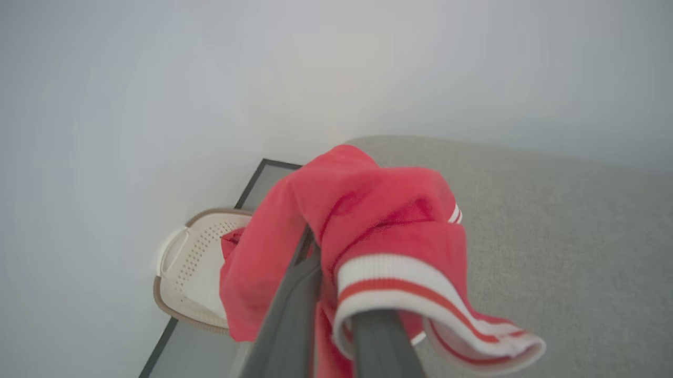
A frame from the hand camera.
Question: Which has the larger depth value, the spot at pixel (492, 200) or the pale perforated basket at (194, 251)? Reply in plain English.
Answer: Seen from the camera, of the spot at pixel (492, 200) and the pale perforated basket at (194, 251) the further one is the pale perforated basket at (194, 251).

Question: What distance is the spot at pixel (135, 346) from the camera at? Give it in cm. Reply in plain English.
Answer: Measured from the camera, the spot at pixel (135, 346) is 57.8 cm away.

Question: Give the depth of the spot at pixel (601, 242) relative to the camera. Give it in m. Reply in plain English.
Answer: Along the camera's viewing axis, the spot at pixel (601, 242) is 0.263 m out.

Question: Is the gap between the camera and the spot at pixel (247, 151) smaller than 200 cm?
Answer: yes

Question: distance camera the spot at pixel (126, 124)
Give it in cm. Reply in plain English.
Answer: In camera coordinates, the spot at pixel (126, 124) has a depth of 44.4 cm.

